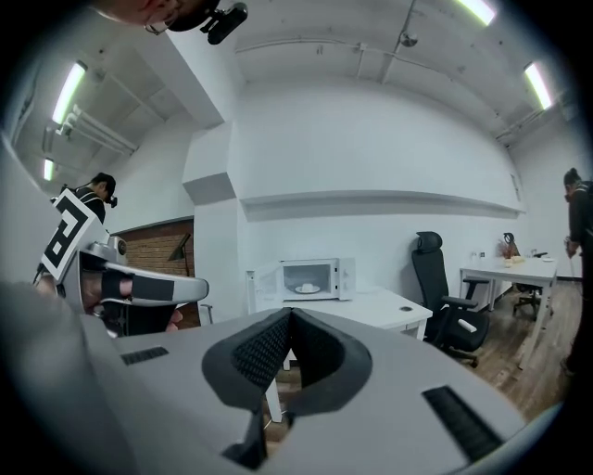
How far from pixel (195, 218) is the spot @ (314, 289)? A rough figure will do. approximately 105 cm
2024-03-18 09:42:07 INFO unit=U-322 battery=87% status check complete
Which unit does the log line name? The log line names unit U-322.
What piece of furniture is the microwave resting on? The microwave is resting on a white table.
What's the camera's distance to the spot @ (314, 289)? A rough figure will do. approximately 81 cm
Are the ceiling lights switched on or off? The ceiling lights are switched on.
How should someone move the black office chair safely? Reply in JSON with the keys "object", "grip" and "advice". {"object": "black office chair", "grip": "backrest or armrests", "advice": "Roll it slowly along a clear stretch of floor instead of lifting it."}
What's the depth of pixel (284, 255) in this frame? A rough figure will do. approximately 108 cm
